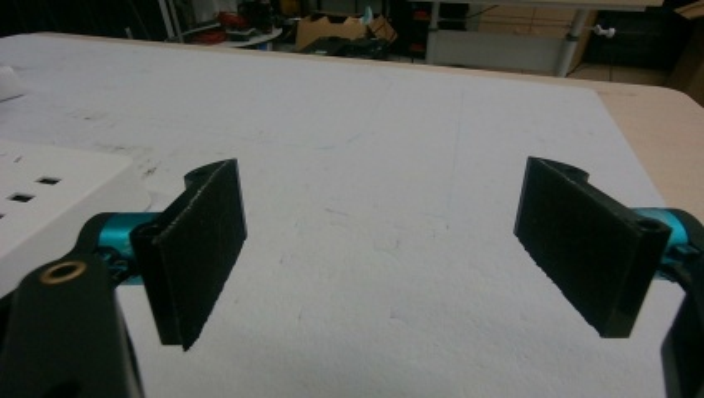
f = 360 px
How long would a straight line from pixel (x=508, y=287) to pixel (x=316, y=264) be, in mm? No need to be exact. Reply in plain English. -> Around 88 mm.
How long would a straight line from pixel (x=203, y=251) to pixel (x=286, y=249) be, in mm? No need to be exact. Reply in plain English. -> Around 97 mm.
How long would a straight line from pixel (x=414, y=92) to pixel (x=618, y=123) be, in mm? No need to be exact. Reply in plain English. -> Around 174 mm.
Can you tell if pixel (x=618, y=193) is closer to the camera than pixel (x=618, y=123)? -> Yes
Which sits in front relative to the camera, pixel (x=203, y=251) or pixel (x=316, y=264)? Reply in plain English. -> Looks like pixel (x=203, y=251).
